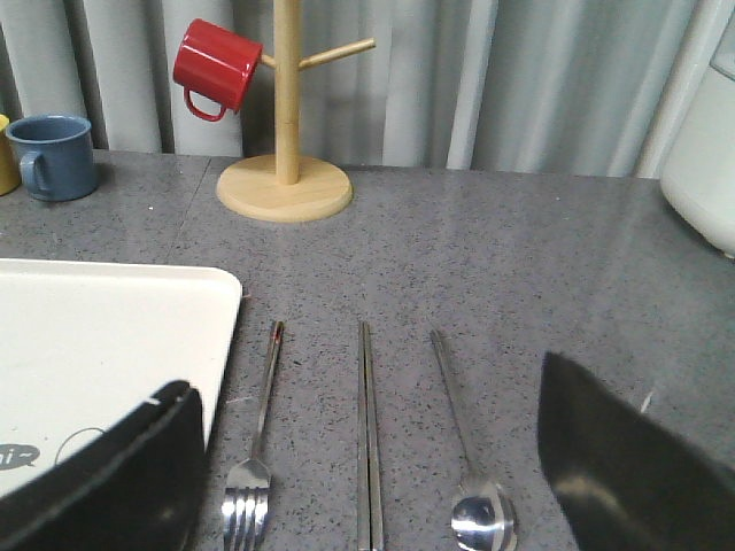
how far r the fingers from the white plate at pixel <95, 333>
14.3 inches
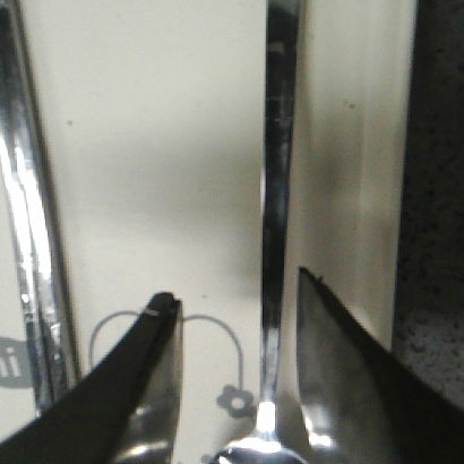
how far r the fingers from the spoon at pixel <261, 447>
2.7 inches
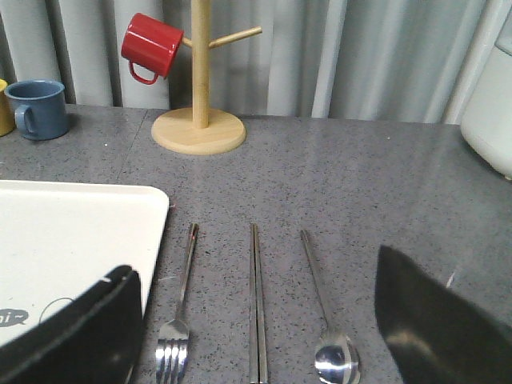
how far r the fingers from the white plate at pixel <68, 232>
14.3 inches
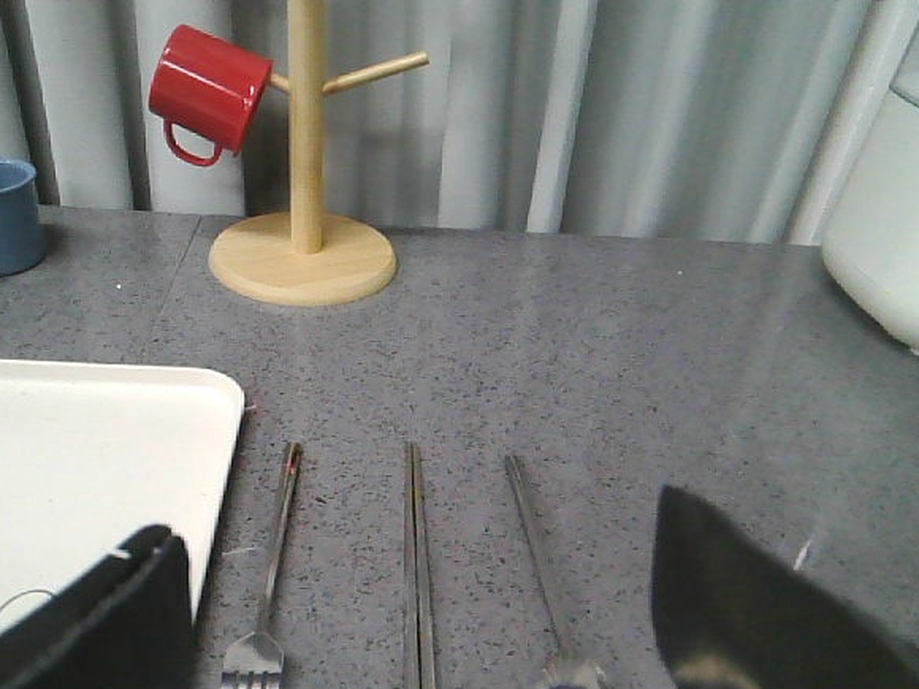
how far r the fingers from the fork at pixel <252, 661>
9.3 inches
